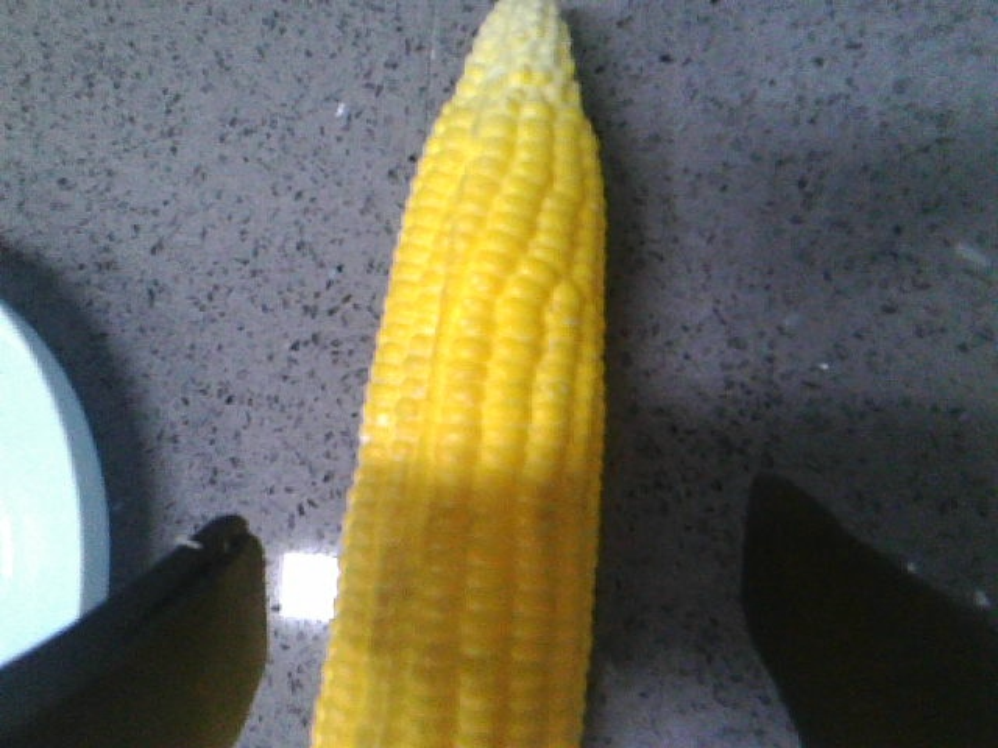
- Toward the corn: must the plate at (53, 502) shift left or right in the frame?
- right
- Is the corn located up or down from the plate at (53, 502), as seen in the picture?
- down
